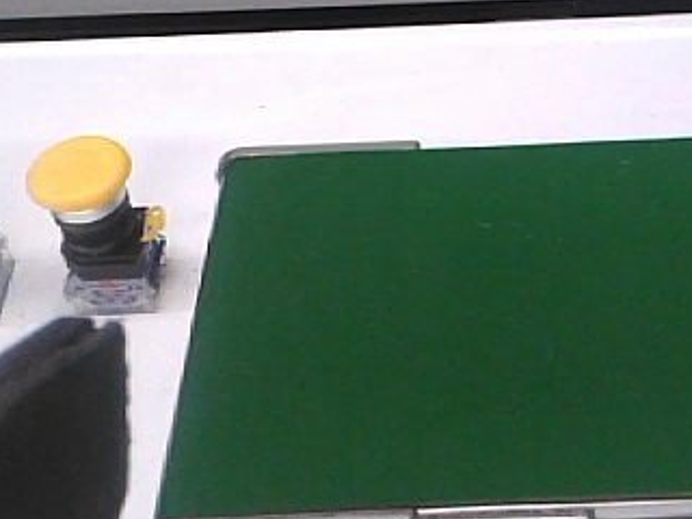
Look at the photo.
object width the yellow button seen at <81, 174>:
36 millimeters
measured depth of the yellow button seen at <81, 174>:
407 millimeters
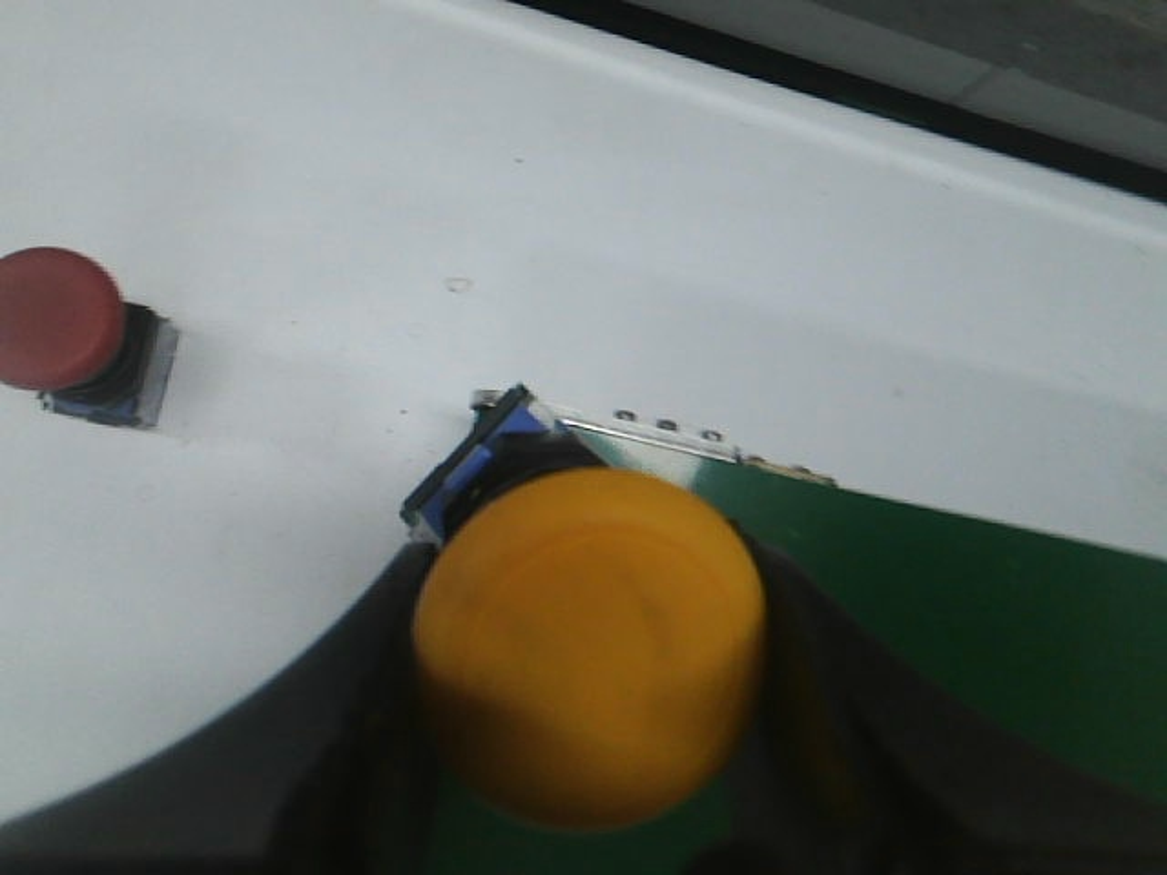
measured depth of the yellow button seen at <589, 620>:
93 millimeters
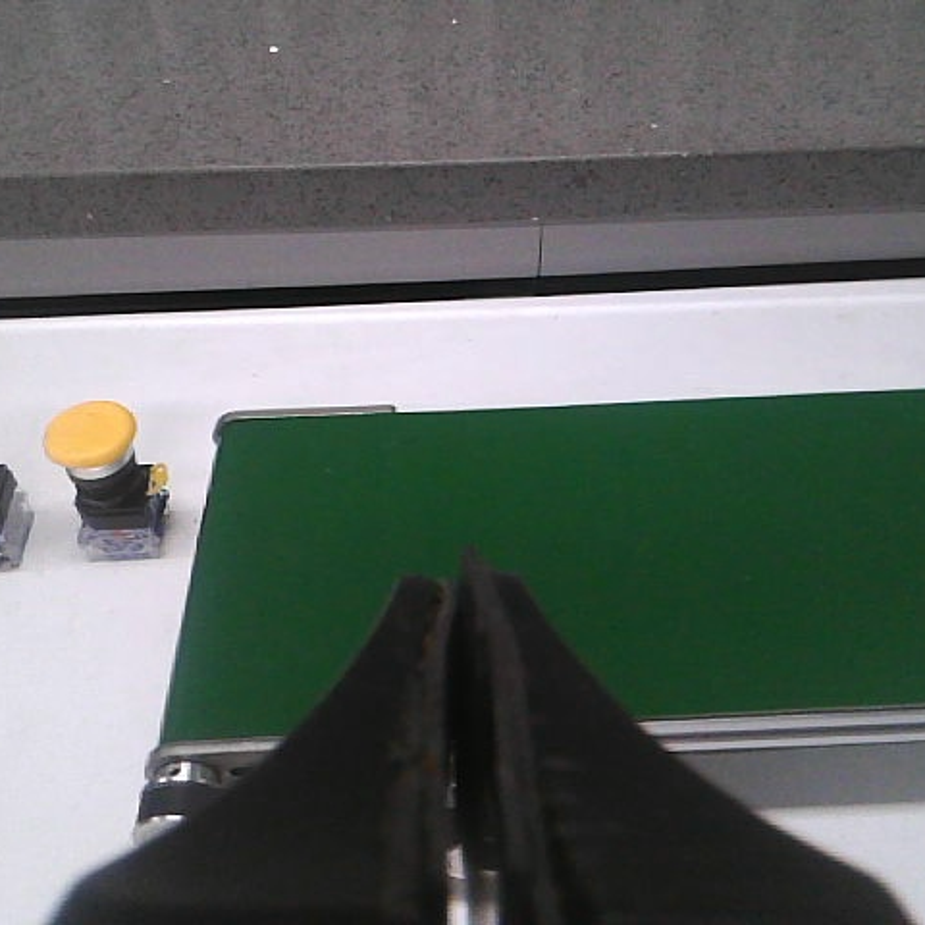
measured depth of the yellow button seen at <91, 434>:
403 millimeters
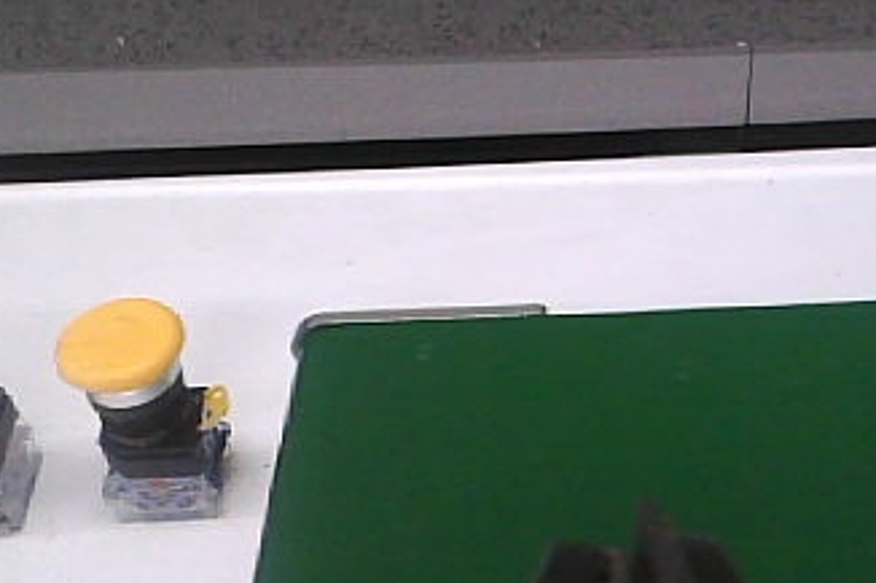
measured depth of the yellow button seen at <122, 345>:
402 millimeters
